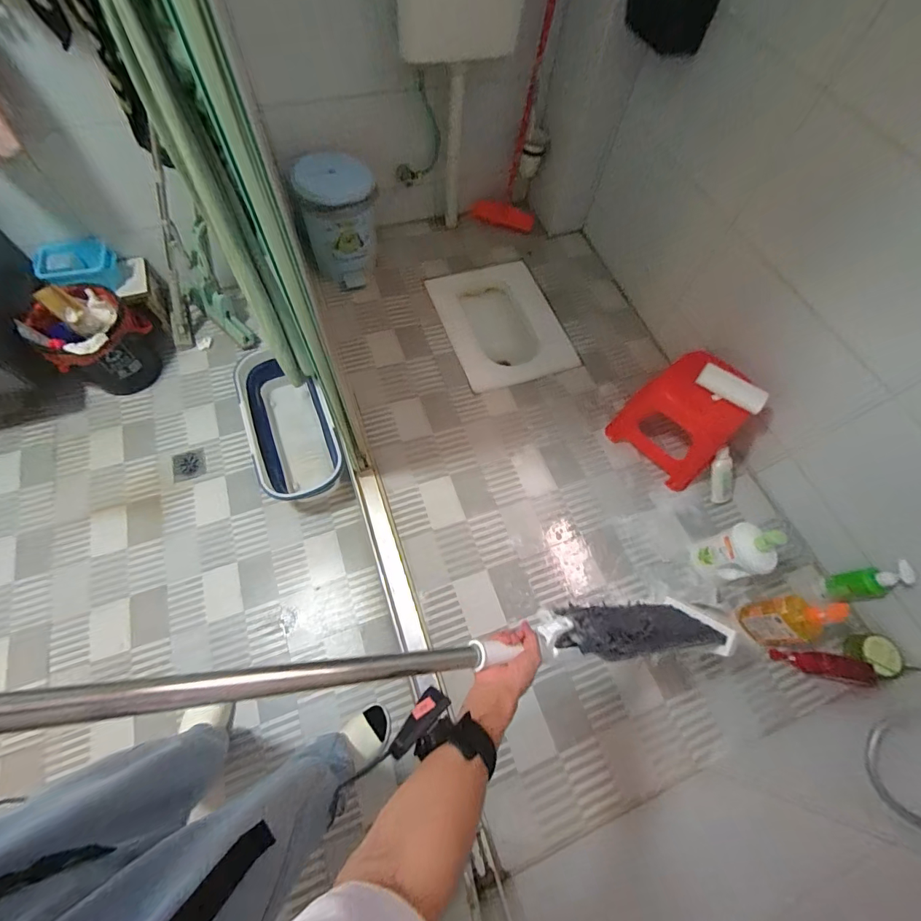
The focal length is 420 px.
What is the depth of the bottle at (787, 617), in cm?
98.6
